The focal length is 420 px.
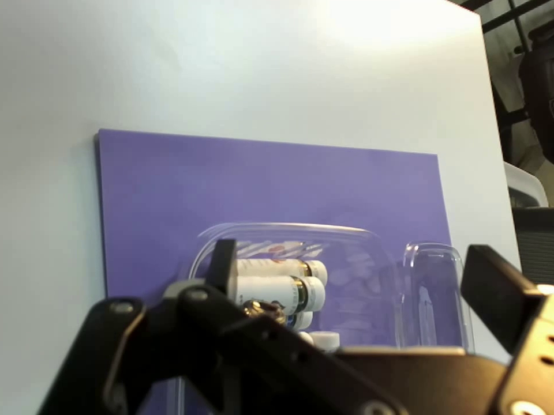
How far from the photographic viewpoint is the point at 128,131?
24.6cm

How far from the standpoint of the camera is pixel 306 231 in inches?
12.30

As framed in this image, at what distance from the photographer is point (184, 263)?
0.25 m

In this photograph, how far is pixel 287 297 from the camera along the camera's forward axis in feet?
0.79

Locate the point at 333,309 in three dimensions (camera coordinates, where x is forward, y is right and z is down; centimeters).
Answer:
(31.5, 4.2, 7.6)

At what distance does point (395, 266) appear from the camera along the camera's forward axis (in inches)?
14.32

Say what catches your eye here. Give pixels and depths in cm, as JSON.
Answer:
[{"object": "box", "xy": [305, 227], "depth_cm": 30.8}]

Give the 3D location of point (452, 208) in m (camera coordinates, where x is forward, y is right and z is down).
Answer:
(0.431, 0.177, 0.001)

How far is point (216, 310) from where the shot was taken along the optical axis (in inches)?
4.27

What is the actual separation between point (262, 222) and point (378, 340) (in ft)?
0.46

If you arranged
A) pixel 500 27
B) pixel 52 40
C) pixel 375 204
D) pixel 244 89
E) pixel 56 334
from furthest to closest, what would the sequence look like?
pixel 500 27 > pixel 375 204 > pixel 244 89 > pixel 52 40 > pixel 56 334

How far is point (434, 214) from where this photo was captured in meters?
0.41

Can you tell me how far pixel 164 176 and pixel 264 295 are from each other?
94 mm

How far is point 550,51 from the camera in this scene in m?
1.44

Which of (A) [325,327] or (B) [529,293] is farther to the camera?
(A) [325,327]

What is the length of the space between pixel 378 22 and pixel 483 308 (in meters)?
0.33

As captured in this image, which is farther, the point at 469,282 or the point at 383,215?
the point at 383,215

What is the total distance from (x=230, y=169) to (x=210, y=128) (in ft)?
0.10
